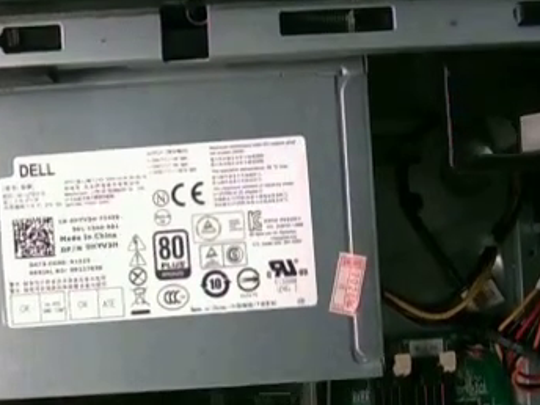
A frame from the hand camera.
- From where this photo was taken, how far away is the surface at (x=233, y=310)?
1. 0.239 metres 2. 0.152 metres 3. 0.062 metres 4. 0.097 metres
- 2
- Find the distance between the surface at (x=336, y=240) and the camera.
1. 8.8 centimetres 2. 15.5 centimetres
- 2
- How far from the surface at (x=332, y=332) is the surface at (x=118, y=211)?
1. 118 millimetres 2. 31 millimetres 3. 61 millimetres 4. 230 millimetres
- 3
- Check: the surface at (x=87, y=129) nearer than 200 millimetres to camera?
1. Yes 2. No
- 1
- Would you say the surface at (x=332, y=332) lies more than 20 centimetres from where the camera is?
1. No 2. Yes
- 1
